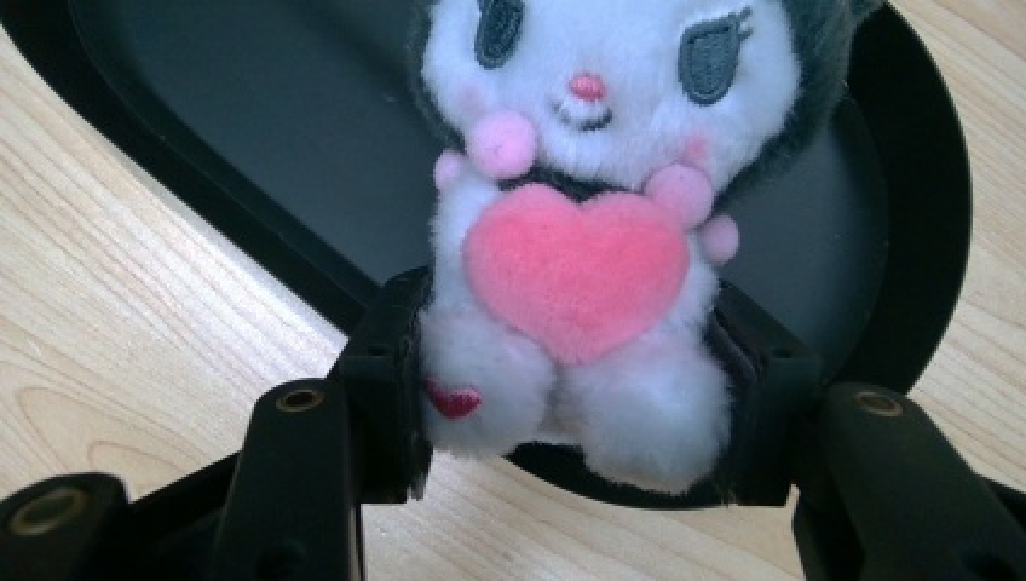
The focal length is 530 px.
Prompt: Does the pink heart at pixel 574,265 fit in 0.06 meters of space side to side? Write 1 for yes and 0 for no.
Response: 1

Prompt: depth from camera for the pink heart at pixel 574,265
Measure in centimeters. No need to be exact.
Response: 6 centimeters

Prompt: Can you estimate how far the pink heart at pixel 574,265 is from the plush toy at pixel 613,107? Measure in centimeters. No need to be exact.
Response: 2 centimeters

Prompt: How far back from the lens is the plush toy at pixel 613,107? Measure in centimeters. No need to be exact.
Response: 6 centimeters

